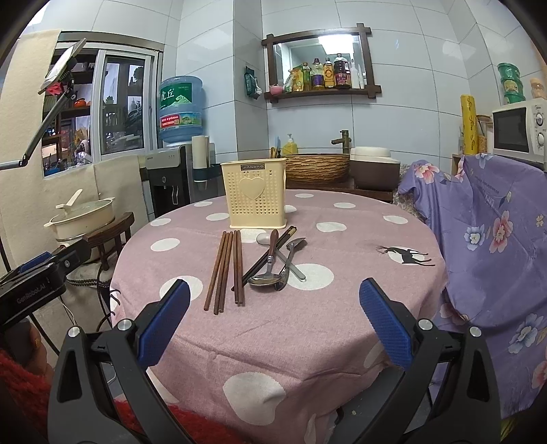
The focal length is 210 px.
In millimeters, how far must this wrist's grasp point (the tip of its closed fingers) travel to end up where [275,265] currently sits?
200

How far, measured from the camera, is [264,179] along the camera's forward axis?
1.448 ft

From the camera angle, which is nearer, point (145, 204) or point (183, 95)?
point (183, 95)

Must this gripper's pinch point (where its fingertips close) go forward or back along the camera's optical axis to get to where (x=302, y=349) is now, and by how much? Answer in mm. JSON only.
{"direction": "forward", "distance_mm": 45}

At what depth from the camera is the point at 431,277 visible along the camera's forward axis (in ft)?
0.80

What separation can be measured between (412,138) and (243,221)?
119.2 cm

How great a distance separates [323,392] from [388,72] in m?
1.51

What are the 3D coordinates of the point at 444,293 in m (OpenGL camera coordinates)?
(0.682, -0.295, -0.600)

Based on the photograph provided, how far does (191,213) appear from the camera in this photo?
0.64 meters

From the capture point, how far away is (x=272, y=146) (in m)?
1.43

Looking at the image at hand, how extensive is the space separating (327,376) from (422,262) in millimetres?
247

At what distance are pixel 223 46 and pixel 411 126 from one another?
1.24 metres

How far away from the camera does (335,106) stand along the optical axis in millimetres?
1165

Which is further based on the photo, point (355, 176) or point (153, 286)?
point (355, 176)

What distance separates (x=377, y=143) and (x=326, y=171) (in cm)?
51.0

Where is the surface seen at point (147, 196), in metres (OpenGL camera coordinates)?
(-0.766, 0.144, -1.100)

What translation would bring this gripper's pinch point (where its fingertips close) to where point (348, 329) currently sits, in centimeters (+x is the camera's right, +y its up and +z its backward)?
(7.6, -7.8, -6.1)

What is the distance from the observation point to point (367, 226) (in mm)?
455

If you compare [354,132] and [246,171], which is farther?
[354,132]

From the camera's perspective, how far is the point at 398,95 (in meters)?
0.97

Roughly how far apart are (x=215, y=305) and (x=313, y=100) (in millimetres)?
1357

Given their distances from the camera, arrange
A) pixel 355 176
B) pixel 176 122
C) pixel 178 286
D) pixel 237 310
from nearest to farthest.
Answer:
pixel 178 286 < pixel 237 310 < pixel 355 176 < pixel 176 122

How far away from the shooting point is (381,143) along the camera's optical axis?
3.708 ft

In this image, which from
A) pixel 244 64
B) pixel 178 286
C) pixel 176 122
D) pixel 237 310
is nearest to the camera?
pixel 178 286

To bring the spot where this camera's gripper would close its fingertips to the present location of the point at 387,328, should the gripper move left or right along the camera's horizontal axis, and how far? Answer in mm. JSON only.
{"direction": "right", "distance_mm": 49}

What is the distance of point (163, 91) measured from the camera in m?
0.87

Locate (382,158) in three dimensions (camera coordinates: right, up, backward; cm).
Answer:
(43.7, 24.9, -74.7)
